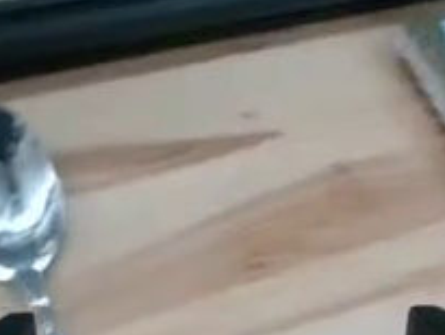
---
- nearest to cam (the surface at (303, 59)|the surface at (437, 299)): The surface at (437, 299).
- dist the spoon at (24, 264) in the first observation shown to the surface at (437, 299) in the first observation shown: 12.8 centimeters.
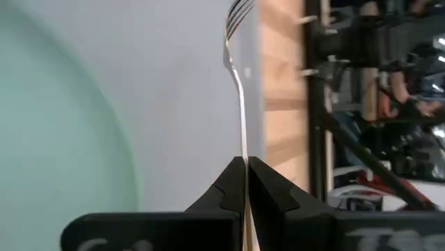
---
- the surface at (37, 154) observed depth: 12.7 centimeters.
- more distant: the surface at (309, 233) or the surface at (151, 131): The surface at (151, 131).
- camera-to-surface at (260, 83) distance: 29.3 centimeters.
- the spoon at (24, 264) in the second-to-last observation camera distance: 19.5 centimeters.
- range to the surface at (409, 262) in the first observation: 23.2 centimeters.
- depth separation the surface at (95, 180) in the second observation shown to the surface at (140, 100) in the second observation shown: 2.8 centimeters.
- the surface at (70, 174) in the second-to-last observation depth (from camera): 22.3 centimeters.
